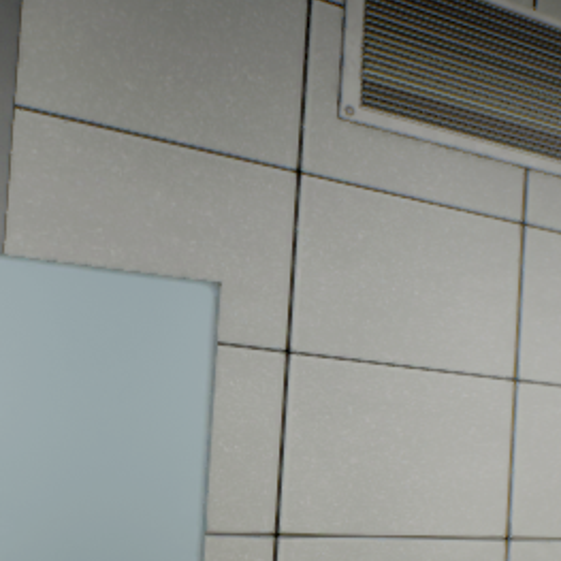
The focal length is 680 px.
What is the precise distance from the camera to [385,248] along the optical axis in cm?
208

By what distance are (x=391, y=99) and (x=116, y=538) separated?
146 centimetres

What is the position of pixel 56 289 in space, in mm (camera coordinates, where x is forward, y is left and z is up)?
(1368, 462, -18)

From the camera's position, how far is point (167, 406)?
142 centimetres

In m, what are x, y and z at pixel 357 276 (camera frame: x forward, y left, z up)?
(2.01, -0.20, 0.00)

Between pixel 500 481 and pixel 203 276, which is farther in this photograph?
pixel 500 481

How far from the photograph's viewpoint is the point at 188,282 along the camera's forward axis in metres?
1.50

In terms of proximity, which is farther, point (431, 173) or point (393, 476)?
point (431, 173)

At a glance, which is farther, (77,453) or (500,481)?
(500,481)

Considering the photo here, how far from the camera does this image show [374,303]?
203cm

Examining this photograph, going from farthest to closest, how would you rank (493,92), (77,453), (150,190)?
(493,92) > (150,190) > (77,453)

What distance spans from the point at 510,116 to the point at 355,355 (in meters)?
0.93

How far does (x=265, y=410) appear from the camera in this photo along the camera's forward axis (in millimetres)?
1790

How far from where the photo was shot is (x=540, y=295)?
2.37m

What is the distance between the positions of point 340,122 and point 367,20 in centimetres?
30

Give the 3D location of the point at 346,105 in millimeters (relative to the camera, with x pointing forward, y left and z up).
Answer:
(2067, -158, 457)

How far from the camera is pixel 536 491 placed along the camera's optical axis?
2.24 m

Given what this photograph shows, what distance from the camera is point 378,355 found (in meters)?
2.01

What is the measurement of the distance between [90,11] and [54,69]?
7.0 inches

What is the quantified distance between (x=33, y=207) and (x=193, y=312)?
0.46m

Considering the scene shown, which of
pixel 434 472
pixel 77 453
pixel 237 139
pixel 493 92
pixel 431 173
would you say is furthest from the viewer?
pixel 493 92

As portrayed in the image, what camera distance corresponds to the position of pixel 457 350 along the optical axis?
2160mm

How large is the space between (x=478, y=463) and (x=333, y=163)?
3.24ft
